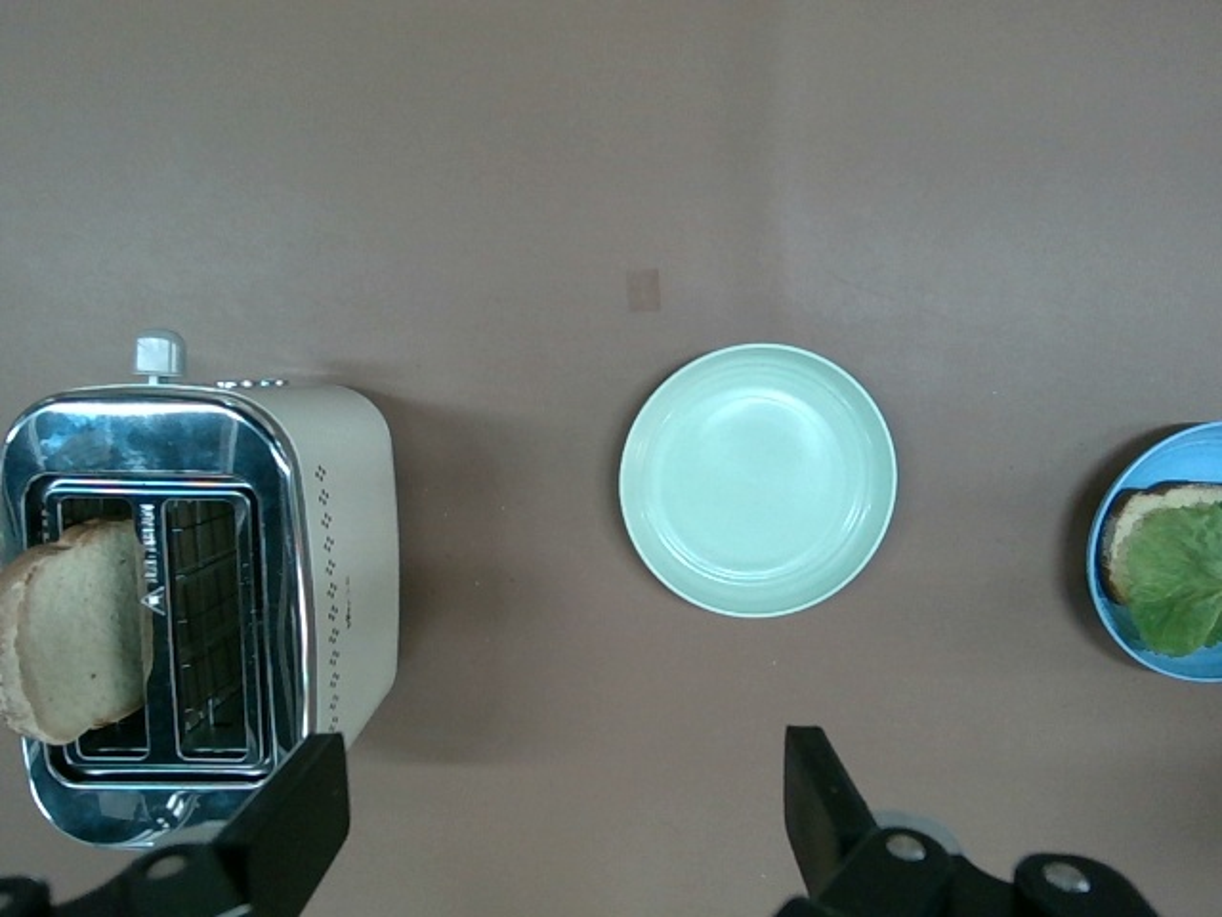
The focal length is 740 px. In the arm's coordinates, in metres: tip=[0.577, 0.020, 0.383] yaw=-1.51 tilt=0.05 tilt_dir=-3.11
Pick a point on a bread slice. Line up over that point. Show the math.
Bread slice: at (73, 616)
Where the gripper would land: (604, 476)
Gap right in the picture ≈ -0.253 m
Gap up in the picture ≈ -0.033 m
Picture right, in the arm's axes = (cos(yaw), sin(yaw)) = (cos(-1.51), sin(-1.51)) = (0.061, -0.998)
Picture up, in the arm's axes = (-sin(yaw), cos(yaw)) = (0.998, 0.061)
Move = gap right × picture right + gap up × picture up = -0.253 × (0.061, -0.998) + (-0.033) × (0.998, 0.061) = (-0.048, 0.250) m
Target = tip + move = (0.577, 0.020) + (-0.048, 0.250) = (0.529, 0.270) m
Distance to move = √((-0.048)² + 0.250²) = 0.255 m
Already lined up (within 0.02 m)? 0.255 ≥ 0.02, so no
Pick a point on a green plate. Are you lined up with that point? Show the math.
Green plate: at (757, 469)
Where the gripper would land: (604, 476)
Gap right in the picture ≈ 0.113 m
Gap up in the picture ≈ 0.005 m
Picture right, in the arm's axes = (cos(yaw), sin(yaw)) = (cos(-1.51), sin(-1.51)) = (0.061, -0.998)
Picture up, in the arm's axes = (-sin(yaw), cos(yaw)) = (0.998, 0.061)
Move = gap right × picture right + gap up × picture up = 0.113 × (0.061, -0.998) + 0.005 × (0.998, 0.061) = (0.012, -0.112) m
Target = tip + move = (0.577, 0.020) + (0.012, -0.112) = (0.589, -0.092) m
Distance to move = √(0.012² + (-0.112)²) = 0.113 m
Lined up (within 0.02 m)? 0.113 ≥ 0.02, so no
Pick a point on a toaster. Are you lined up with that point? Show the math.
Toaster: at (252, 486)
Where the gripper would land: (604, 476)
Gap right in the picture ≈ -0.170 m
Gap up in the picture ≈ 0.026 m
Picture right, in the arm's axes = (cos(yaw), sin(yaw)) = (cos(-1.51), sin(-1.51)) = (0.061, -0.998)
Picture up, in the arm's axes = (-sin(yaw), cos(yaw)) = (0.998, 0.061)
Move = gap right × picture right + gap up × picture up = -0.170 × (0.061, -0.998) + 0.026 × (0.998, 0.061) = (0.016, 0.171) m
Target = tip + move = (0.577, 0.020) + (0.016, 0.171) = (0.593, 0.191) m
Distance to move = √(0.016² + 0.171²) = 0.172 m
Lined up (within 0.02 m)? 0.172 ≥ 0.02, so no
